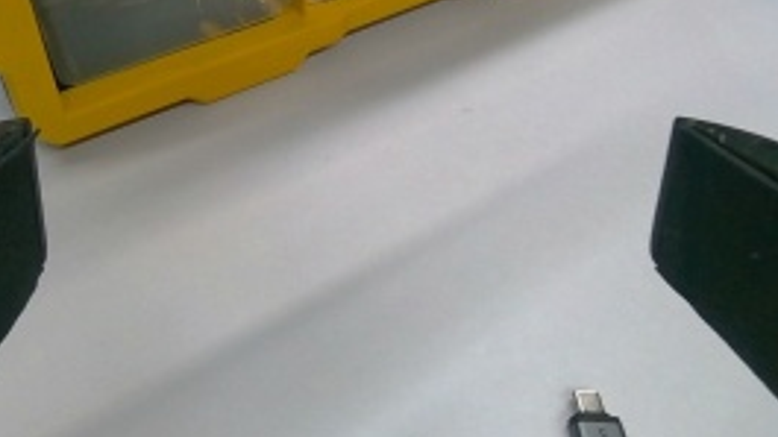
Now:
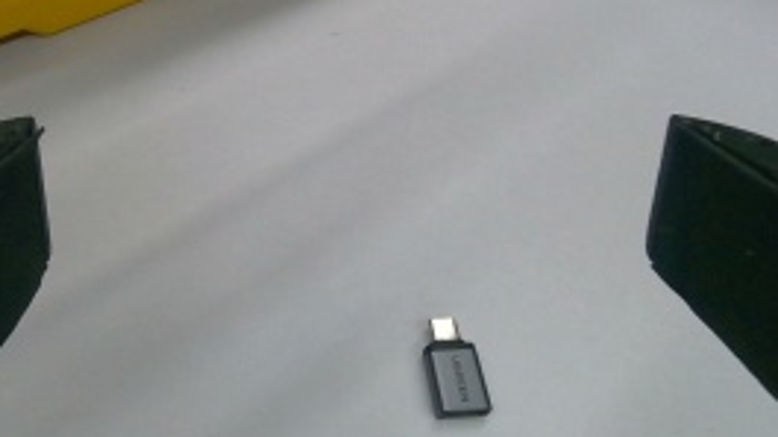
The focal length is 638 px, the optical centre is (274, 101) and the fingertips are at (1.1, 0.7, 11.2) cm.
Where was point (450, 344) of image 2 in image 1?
[595, 416]
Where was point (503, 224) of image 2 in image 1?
[642, 303]
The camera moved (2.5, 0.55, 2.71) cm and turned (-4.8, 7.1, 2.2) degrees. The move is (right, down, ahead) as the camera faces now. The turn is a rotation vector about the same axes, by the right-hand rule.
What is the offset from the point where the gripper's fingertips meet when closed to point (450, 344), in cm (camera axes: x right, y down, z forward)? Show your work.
In image 1: (595, 416)
Lens distortion: small
With the camera's turn undone = (595, 416) rotated by (4.8, -7.1, -2.2) degrees = (502, 328)
Parallax in x = 502 − 450 = 52 px
Pixels from centre = 502 − 274 = 228 px
Depth = (focal length × move right − pixels from centre × move ahead) / parallax = (638 × 2.5 − 228 × 2.71) / 52 = (1595 − 617.88) / 52 = 977.12 / 52 = 18.8 cm
Right of the camera = (x − centre x) × depth / focal length = (450 − 274) × 18.8 / 638 = 5.2 cm
Down from the camera = (y − centre y) × depth / focal length = (344 − 101) × 18.8 / 638 = 7.2 cm
From the fingertips = (right, down, depth) − fingertips = (5.2, 7.2, 18.8) − (1.1, 0.7, 11.2) = (4.1, 6.5, 7.6) cm
Between the fingers? no
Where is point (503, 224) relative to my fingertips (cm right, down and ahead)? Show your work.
In image 1: (642, 303)
Lens distortion: small
With the camera's turn undone = (642, 303) rotated by (4.8, -7.1, -2.2) degrees = (543, 224)
Parallax in x = 543 − 503 = 40 px
Pixels from centre = 543 − 274 = 269 px
Depth = (focal length × move right − pixels from centre × move ahead) / parallax = (638 × 2.5 − 269 × 2.71) / 40 = (1595 − 728.99) / 40 = 866.01 / 40 = 21.7 cm
Right of the camera = (x − centre x) × depth / focal length = (503 − 274) × 21.7 / 638 = 7.8 cm
Down from the camera = (y − centre y) × depth / focal length = (224 − 101) × 21.7 / 638 = 4.2 cm
From the fingertips = (right, down, depth) − fingertips = (7.8, 4.2, 21.7) − (1.1, 0.7, 11.2) = (6.7, 3.5, 10.5) cm
Between the fingers? no
